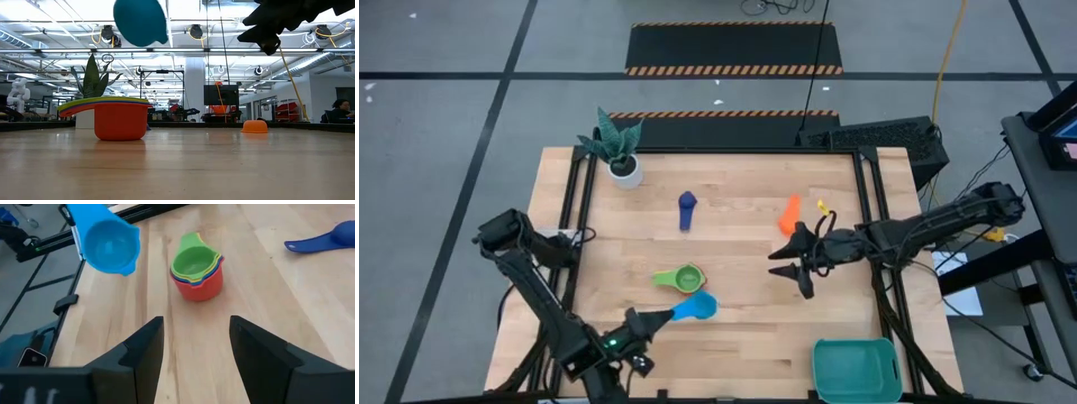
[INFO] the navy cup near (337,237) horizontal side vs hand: Right.
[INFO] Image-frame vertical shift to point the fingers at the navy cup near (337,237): Up.
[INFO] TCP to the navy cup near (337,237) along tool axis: 9.7 in.
